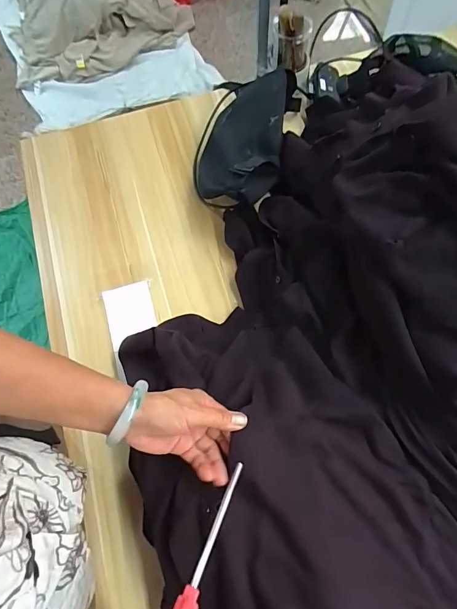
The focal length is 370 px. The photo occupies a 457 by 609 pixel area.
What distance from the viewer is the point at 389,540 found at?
13.67 inches

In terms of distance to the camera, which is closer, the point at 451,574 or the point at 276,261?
the point at 451,574

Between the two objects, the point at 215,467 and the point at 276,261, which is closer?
the point at 215,467

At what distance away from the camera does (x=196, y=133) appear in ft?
2.304

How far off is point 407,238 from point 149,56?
6.330ft

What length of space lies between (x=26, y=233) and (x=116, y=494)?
1.274 m

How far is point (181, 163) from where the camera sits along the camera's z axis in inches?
27.62

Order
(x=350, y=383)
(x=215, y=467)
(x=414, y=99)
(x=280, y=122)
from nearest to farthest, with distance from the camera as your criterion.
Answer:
(x=215, y=467), (x=350, y=383), (x=414, y=99), (x=280, y=122)

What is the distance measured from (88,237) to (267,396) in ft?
1.593

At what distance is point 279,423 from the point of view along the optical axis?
1.324ft

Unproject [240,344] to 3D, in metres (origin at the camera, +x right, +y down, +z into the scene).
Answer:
(0.016, 0.054, 0.499)

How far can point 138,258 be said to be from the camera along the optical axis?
2.077 ft

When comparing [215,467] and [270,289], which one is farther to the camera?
[270,289]

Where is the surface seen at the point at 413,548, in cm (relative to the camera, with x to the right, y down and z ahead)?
(18.4, 24.2, 35.3)

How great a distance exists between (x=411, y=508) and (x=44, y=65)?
2169 millimetres

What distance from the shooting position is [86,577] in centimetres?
38.0

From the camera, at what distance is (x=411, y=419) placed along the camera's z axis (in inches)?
15.21

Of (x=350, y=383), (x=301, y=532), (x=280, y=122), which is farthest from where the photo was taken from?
(x=280, y=122)

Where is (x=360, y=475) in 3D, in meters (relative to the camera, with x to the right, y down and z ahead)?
(0.138, 0.179, 0.376)

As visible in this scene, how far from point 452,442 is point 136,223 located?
551 millimetres

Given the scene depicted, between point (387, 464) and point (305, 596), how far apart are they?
15.0 cm

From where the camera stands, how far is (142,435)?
1.168ft

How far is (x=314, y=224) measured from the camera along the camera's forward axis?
51.5cm
